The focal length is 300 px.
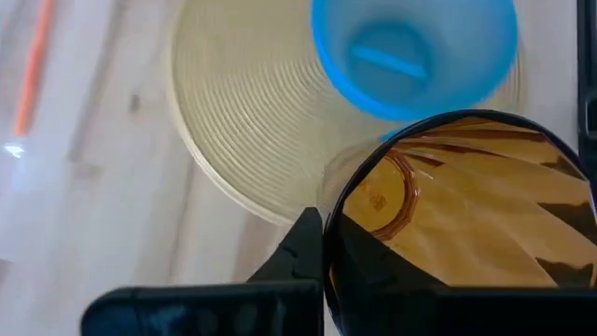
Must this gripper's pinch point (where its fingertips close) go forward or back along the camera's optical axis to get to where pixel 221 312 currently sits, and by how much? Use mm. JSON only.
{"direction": "back", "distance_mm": 74}

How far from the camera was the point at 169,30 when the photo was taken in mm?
308

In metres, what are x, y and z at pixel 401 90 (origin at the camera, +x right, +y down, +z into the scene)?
(0.100, -0.081, 0.302)

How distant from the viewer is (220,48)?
0.305 meters

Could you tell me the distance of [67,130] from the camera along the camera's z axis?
0.939 feet

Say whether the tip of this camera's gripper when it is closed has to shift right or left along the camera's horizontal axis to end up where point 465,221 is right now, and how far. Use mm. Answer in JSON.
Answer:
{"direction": "right", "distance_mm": 63}

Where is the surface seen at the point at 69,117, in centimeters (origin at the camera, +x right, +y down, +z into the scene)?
(-22.4, -5.2, 28.9)

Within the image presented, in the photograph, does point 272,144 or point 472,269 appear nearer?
point 472,269

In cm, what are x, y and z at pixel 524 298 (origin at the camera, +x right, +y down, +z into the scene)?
(2.7, 1.5, 3.6)

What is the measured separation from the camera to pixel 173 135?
0.949 feet

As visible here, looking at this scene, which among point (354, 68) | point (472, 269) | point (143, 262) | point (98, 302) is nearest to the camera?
point (98, 302)

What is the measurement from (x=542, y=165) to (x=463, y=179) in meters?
0.029

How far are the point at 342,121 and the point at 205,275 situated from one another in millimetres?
191

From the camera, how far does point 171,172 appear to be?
11.13 inches

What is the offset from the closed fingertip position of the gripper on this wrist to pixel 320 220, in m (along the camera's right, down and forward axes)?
(-0.004, -0.003, -0.014)

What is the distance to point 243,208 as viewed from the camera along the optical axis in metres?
0.279

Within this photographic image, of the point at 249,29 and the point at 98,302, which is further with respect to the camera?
the point at 249,29

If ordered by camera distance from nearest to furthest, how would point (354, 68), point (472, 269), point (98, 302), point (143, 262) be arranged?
point (98, 302), point (472, 269), point (143, 262), point (354, 68)

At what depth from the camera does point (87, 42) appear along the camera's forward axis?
11.95 inches

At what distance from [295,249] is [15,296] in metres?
0.319

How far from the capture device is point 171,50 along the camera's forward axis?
301 mm

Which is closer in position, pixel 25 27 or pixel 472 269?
pixel 472 269

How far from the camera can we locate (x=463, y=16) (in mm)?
280

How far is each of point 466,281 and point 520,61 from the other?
0.298 m

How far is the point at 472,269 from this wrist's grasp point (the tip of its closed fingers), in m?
0.069

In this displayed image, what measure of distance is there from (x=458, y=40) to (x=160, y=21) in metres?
0.300

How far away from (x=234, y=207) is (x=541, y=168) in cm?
22.7
